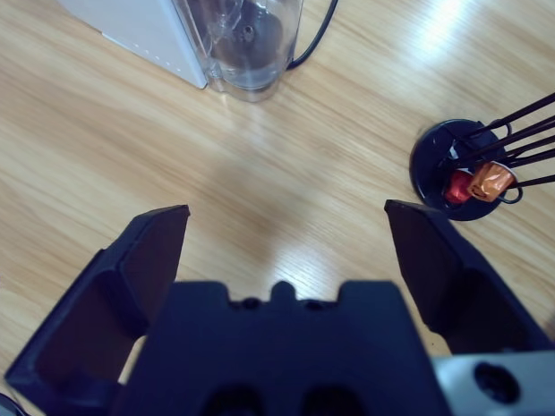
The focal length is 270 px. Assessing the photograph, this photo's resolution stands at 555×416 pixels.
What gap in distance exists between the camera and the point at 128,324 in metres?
0.081

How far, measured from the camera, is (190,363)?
4.3cm

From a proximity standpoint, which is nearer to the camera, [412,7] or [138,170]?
[138,170]

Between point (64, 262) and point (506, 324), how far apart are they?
1.137ft

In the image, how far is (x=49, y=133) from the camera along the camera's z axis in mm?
282

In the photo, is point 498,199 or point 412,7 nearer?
point 498,199

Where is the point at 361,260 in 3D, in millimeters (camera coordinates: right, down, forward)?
(90, 57, 282)

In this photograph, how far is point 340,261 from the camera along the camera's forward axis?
11.08 inches

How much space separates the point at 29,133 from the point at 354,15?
0.375 m

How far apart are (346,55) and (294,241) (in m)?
0.213

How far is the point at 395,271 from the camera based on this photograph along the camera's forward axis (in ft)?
0.928

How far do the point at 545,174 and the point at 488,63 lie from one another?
14.4 centimetres

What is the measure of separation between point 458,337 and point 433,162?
250 millimetres

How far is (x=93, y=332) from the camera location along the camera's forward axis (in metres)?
0.066

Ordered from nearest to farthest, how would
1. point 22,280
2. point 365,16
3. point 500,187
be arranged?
point 500,187
point 22,280
point 365,16

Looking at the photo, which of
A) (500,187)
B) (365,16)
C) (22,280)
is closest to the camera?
(500,187)

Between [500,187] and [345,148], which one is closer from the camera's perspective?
[500,187]

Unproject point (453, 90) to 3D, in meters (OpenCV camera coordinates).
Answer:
(0.199, -0.132, 0.300)

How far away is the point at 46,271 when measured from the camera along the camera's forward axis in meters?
0.270

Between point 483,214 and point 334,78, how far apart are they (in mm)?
219

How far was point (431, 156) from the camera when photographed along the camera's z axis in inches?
11.12

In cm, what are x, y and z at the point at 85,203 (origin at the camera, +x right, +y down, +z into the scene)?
(-19.8, -0.4, 27.8)

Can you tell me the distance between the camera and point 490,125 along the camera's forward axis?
247 millimetres
